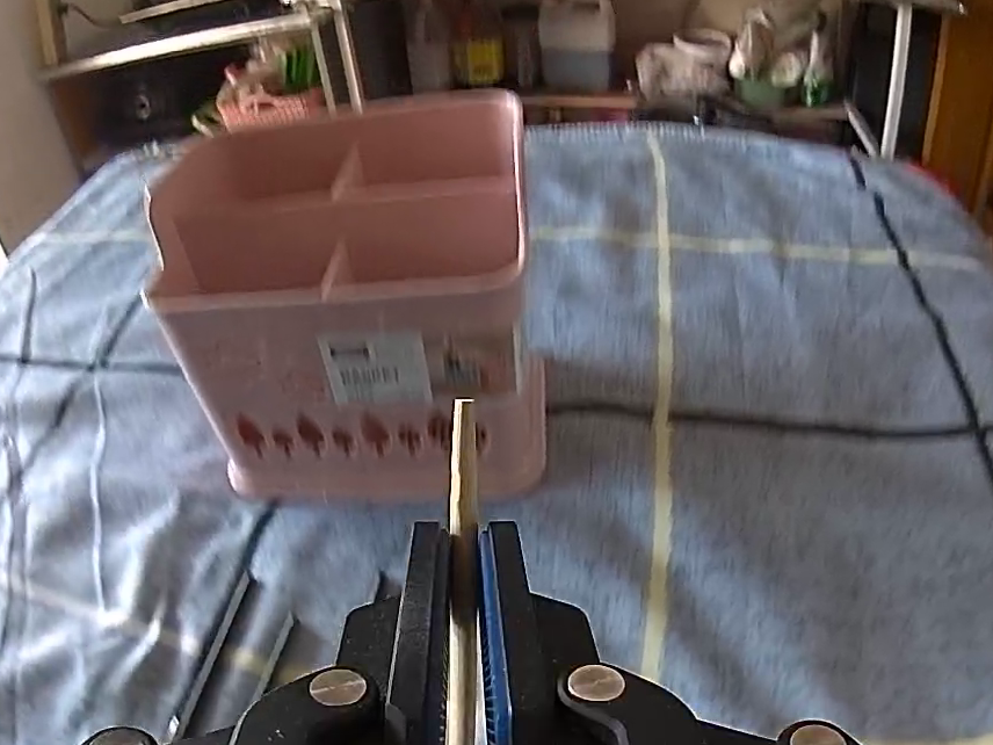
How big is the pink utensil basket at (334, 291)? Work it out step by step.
True span ~ 16.7 cm
Edges: (327, 117), (357, 497)
Span in the image = sqrt((357 - 327)**2 + (497 - 117)**2) = 381 px
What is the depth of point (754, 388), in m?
0.32
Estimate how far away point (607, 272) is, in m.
0.41
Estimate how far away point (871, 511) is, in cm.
26.0
